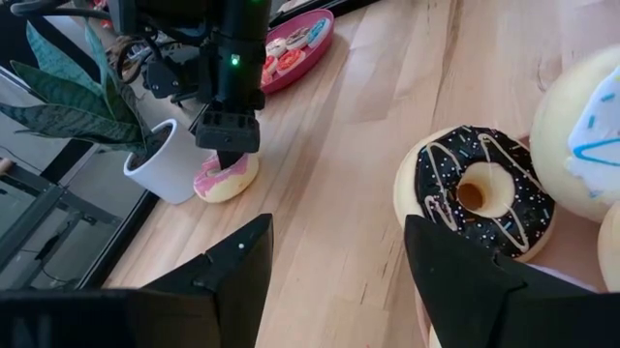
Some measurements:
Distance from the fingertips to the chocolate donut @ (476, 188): 4.0 inches.
